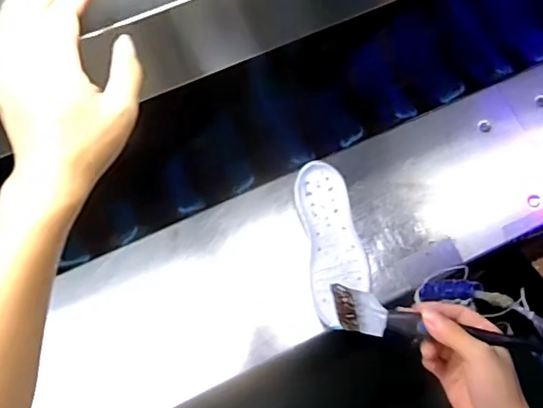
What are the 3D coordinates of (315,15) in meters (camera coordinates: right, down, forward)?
(0.078, -0.311, 0.889)

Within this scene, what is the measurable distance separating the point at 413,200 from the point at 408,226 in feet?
0.140

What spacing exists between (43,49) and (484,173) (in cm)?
62.8

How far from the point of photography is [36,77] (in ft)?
1.184

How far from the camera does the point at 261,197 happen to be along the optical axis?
796 millimetres

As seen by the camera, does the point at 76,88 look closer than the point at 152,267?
Yes

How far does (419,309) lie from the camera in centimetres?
43.0

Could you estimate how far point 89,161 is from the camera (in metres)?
0.356

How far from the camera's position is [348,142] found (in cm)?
87.6

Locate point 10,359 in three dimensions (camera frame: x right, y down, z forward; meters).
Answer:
(-0.152, 0.093, 0.339)

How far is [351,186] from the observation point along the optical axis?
0.801 metres

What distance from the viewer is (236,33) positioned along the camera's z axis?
2.848 ft

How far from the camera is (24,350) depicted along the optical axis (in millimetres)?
352

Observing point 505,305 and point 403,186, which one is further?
point 403,186

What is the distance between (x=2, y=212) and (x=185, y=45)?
559mm

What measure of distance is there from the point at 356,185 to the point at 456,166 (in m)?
0.157

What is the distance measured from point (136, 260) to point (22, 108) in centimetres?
44.8

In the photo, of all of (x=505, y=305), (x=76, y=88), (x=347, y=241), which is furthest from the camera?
(x=347, y=241)

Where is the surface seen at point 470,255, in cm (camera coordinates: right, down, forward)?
(29.1, 7.5, 73.9)

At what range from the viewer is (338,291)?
45.9 centimetres

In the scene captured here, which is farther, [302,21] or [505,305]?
[302,21]

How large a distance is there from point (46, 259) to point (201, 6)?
0.595m

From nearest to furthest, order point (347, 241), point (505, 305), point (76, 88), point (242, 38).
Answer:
point (76, 88), point (505, 305), point (347, 241), point (242, 38)
